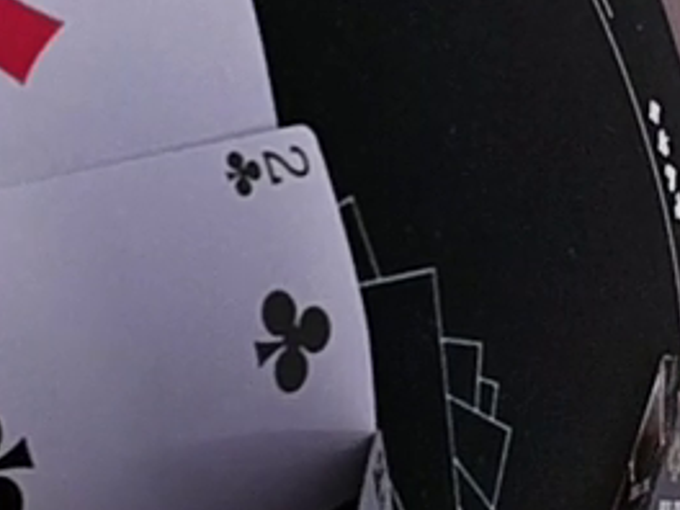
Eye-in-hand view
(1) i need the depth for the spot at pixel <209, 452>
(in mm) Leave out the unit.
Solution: 119
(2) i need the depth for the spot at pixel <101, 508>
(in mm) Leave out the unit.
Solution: 105
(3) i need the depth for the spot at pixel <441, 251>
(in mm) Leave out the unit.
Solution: 166
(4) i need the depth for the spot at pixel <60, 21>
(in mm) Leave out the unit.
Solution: 106
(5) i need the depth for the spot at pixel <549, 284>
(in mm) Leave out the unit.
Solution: 197
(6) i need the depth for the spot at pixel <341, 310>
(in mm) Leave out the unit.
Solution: 139
